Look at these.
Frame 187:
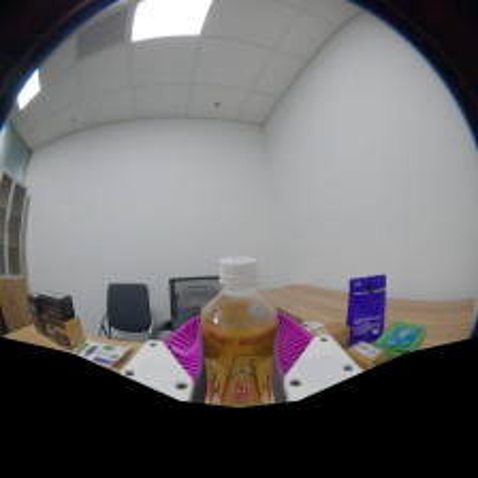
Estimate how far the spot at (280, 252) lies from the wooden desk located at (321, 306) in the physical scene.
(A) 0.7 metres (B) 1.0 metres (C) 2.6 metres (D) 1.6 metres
B
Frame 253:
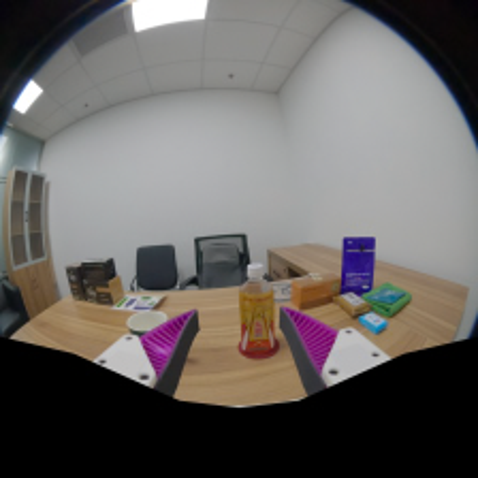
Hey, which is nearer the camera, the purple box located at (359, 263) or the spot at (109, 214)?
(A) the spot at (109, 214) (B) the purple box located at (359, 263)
B
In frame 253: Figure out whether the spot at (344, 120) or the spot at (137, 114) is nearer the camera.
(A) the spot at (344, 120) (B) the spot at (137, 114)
A
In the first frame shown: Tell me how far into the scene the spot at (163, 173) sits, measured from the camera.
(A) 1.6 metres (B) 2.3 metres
A
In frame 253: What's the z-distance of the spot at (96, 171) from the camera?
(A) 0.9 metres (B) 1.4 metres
B
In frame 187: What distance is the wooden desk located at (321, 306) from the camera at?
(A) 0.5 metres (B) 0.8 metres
B
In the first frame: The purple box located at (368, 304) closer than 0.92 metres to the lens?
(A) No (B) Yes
B
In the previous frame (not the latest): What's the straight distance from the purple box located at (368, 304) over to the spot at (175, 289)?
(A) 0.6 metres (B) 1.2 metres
B
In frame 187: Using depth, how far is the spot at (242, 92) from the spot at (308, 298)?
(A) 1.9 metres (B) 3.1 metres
A
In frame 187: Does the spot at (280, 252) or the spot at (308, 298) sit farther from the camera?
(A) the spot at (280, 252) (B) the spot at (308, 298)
A
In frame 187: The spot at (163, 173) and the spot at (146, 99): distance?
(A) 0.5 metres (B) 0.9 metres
B
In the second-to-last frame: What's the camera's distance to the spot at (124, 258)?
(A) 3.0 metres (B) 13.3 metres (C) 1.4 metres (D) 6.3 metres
C
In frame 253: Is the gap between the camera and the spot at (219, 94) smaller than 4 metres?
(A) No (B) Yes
B
